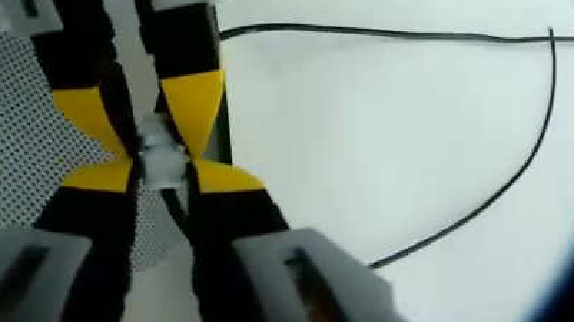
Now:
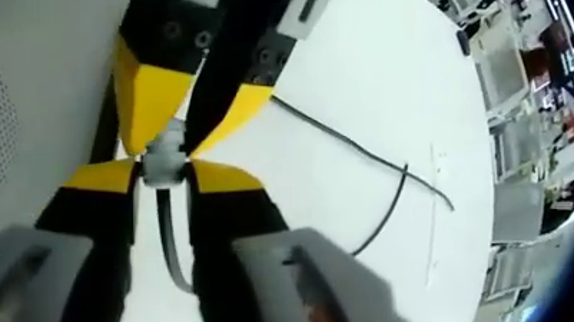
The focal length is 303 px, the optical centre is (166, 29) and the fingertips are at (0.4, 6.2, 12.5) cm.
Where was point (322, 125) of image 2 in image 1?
[439, 33]
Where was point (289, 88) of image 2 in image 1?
[378, 13]
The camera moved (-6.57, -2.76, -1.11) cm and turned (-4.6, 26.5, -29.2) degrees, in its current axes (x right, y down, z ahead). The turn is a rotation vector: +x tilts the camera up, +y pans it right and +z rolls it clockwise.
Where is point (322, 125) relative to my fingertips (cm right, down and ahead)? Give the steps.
In image 1: (439, 33)
Lens distortion: too large to triangulate
Depth: about 31.5 cm
Right of the camera: about 18.7 cm
Down from the camera: about 11.5 cm
From the fingertips = (right, down, depth) - fingertips = (18.7, 11.5, 31.5) - (0.4, 6.2, 12.5) = (18.3, 5.3, 19.0) cm
Between the fingers? no
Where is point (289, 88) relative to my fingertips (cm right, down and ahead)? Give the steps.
In image 1: (378, 13)
Lens distortion: too large to triangulate
Depth: about 33.0 cm
Right of the camera: about 14.5 cm
Down from the camera: about 6.9 cm
From the fingertips = (right, down, depth) - fingertips = (14.5, 6.9, 33.0) - (0.4, 6.2, 12.5) = (14.1, 0.7, 20.5) cm
Between the fingers? no
